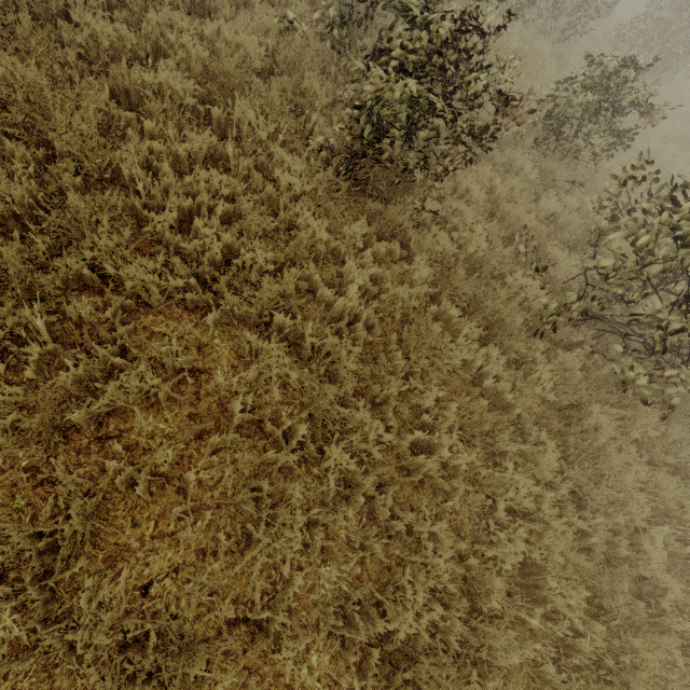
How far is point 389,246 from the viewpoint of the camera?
482 centimetres

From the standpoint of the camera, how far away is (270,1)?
242 inches

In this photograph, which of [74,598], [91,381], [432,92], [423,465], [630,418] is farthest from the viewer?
[630,418]

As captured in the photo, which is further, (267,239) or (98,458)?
(267,239)

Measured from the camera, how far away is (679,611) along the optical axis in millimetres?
4070

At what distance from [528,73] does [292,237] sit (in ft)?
29.9

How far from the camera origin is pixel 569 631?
11.9ft

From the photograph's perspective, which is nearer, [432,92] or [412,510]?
[412,510]

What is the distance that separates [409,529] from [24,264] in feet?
13.4

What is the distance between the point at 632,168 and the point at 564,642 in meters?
5.65

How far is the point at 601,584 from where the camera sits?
12.8ft

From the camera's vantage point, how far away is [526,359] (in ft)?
16.2

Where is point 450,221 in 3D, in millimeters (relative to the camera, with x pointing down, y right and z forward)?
(-1958, 1667, 5473)

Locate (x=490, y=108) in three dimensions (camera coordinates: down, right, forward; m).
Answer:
(-4.96, 3.04, 7.23)

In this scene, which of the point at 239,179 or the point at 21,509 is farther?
the point at 239,179

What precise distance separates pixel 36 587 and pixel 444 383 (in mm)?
4029

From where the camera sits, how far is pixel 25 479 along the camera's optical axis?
2533mm

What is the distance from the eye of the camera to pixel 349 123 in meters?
4.66

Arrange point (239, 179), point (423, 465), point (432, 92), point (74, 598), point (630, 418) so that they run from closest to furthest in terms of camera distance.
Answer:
point (74, 598), point (423, 465), point (432, 92), point (239, 179), point (630, 418)

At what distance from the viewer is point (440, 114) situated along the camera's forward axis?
409 centimetres

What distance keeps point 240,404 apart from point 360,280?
193cm

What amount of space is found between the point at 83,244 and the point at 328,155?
303cm

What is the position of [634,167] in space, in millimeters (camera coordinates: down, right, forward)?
(-2319, 3786, 4512)
